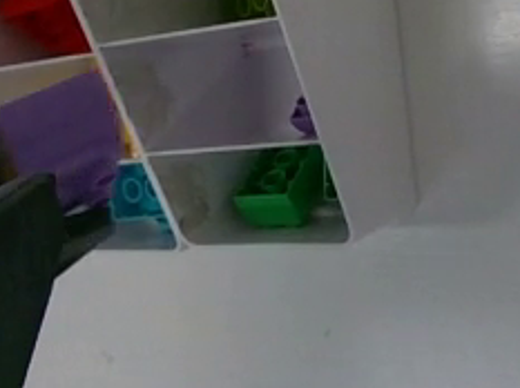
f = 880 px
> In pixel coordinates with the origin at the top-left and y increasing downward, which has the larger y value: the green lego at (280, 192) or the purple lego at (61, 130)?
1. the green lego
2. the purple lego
1.
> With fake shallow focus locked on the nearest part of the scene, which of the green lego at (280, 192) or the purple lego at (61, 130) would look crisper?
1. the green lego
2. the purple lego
2.
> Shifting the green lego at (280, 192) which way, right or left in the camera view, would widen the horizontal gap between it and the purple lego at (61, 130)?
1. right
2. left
1.
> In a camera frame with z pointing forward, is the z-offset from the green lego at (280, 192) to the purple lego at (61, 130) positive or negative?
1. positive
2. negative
2.
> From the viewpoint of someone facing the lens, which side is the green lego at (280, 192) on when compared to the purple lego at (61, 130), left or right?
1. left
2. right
1.
